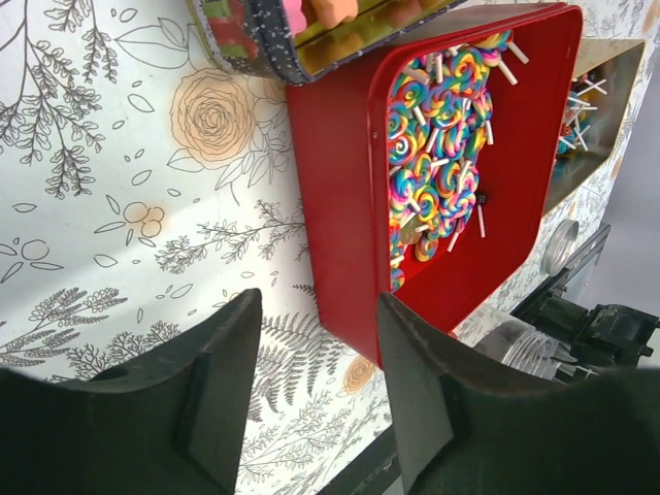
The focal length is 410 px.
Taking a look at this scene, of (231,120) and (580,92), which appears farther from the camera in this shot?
(580,92)

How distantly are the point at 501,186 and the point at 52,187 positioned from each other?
30.4 centimetres

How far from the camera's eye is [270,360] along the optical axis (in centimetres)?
25.1

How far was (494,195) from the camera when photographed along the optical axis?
33.3 centimetres

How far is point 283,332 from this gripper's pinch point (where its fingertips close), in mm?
107

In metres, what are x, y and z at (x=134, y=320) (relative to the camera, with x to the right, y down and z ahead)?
(-0.083, 0.031, 0.179)

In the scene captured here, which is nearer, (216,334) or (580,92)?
(216,334)

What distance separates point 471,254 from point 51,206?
0.978ft

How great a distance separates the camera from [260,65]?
0.452ft

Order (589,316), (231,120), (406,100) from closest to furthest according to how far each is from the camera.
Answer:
(231,120)
(406,100)
(589,316)

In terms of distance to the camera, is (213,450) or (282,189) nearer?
(213,450)

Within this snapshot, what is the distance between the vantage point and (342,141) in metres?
0.172

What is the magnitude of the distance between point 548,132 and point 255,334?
25.6 centimetres

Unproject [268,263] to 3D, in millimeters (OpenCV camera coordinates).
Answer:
(-29, 7, 220)

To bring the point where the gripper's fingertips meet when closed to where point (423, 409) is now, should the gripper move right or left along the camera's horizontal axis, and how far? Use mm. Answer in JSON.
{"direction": "right", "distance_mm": 22}

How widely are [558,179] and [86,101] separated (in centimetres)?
40.8

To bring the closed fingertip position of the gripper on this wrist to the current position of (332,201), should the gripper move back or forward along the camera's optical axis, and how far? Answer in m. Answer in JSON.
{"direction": "forward", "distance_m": 0.048}

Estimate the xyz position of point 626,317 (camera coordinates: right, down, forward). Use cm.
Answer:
(41.7, 9.0, 54.6)

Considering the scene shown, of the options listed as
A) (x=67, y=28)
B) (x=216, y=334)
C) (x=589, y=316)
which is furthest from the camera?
(x=589, y=316)

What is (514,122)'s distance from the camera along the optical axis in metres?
0.295

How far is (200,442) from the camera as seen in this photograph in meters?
0.077

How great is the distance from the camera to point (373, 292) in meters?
0.206

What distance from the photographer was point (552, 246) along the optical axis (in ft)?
1.825

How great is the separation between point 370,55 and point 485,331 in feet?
0.824

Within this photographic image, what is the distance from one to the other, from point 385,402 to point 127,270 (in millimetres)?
293

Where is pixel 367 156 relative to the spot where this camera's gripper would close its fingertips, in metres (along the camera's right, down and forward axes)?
(0.020, -0.057, 0.015)

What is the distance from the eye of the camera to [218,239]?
0.193 meters
